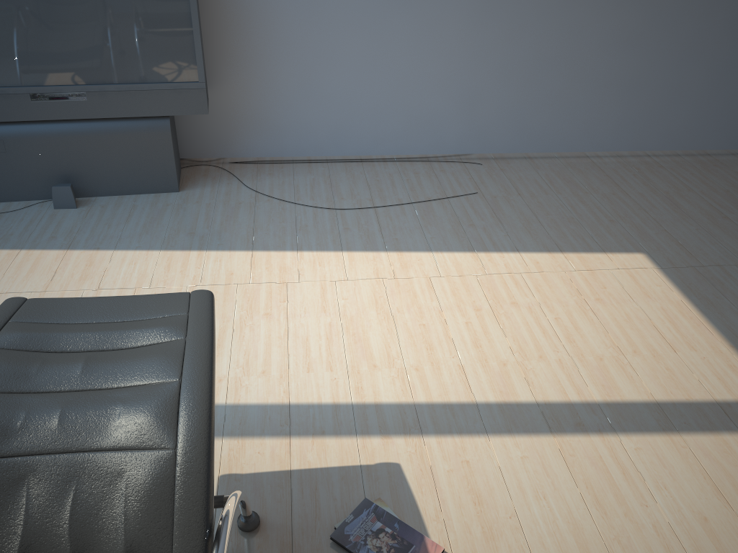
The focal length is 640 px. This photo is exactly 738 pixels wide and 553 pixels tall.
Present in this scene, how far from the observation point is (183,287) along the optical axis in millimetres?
3227

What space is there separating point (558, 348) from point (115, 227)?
2558 millimetres

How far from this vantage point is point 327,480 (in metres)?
2.24

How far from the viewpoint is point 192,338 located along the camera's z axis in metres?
1.75

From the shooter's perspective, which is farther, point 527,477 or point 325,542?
point 527,477

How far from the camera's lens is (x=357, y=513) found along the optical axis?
2098mm

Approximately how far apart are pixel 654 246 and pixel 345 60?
2300mm

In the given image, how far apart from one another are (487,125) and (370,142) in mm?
864

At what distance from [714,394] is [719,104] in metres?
3.02

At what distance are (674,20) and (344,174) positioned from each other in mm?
2521

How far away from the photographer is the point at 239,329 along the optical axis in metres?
2.95

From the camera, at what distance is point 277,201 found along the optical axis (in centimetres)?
409

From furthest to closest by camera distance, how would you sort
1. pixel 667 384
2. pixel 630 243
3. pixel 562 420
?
pixel 630 243 → pixel 667 384 → pixel 562 420

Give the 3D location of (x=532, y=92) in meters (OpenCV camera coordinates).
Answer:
(1.17, -1.32, 4.57)

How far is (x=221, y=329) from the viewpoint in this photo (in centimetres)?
295

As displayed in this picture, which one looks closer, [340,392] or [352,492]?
[352,492]

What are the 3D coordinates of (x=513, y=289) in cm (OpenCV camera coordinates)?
(75, 7, 331)

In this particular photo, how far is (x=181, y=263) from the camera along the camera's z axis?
11.2 feet

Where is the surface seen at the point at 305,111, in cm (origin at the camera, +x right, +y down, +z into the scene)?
(-44, -115, 445)

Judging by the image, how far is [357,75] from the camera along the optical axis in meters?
4.36

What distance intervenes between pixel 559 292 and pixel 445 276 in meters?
0.59

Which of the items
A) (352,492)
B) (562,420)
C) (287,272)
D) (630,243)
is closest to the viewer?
(352,492)

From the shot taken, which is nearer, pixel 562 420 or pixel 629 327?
pixel 562 420
